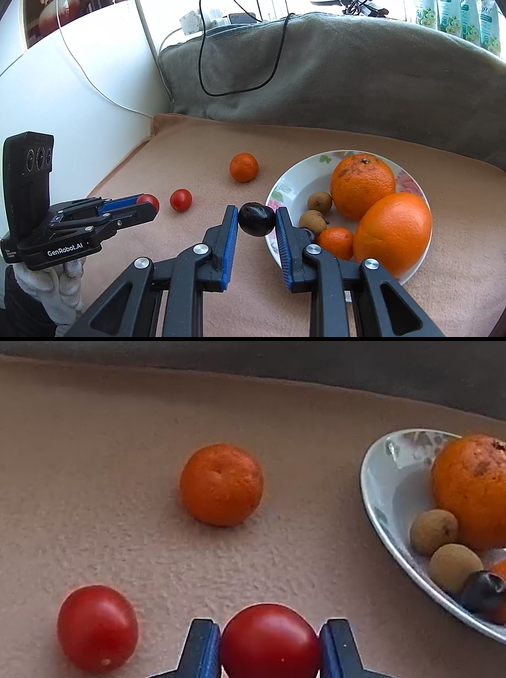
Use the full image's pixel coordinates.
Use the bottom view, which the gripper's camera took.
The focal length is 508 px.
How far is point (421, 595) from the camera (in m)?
0.256
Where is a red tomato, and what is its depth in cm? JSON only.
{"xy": [270, 652], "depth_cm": 11.0}
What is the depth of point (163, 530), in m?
0.240
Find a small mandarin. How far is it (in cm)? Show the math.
Location: (221, 485)
Edge pixels: (178, 485), (264, 485)
Size in pixels = 264 - 178 = 86 px
Actual size ≈ 4.1 cm
Depth = focal length × actual size / size in pixels = 508 × 4.1 / 86 = 24.2 cm
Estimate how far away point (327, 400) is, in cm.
35.5
